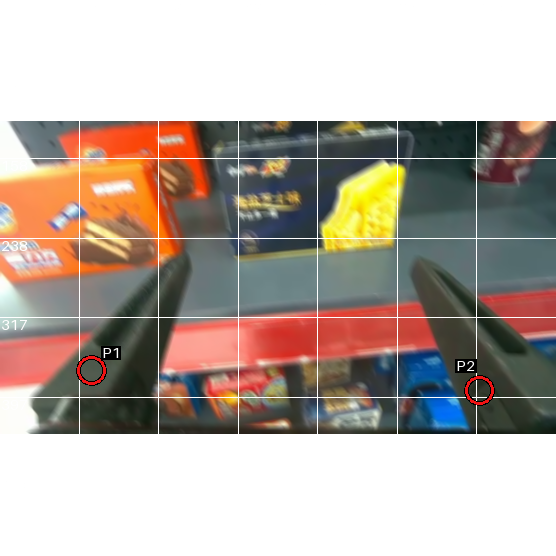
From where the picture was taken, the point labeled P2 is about 80 millimeters away.
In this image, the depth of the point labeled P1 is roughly 69 millimeters.
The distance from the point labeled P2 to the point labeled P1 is 105 millimeters.
